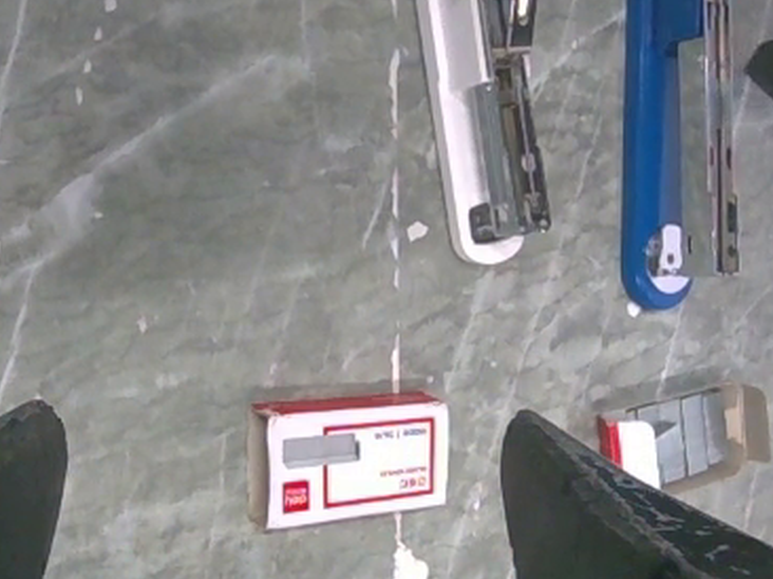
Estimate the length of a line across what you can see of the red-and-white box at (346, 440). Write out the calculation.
Actual span ≈ 3.9 cm
Edges: (344, 398), (352, 516)
Span in the image = sqrt((352 - 344)^2 + (516 - 398)^2) = 118 px
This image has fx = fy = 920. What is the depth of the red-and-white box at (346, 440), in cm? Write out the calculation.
Depth = focal length * actual span / span in the image = 920 * 3.9 / 118 = 30.4 cm
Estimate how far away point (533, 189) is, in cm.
31.4
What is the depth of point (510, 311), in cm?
34.9
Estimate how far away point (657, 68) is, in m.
0.366
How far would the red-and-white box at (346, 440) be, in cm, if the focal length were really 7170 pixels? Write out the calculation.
Depth = focal length * actual span / span in the image = 7170 * 3.9 / 118 = 237.0 cm
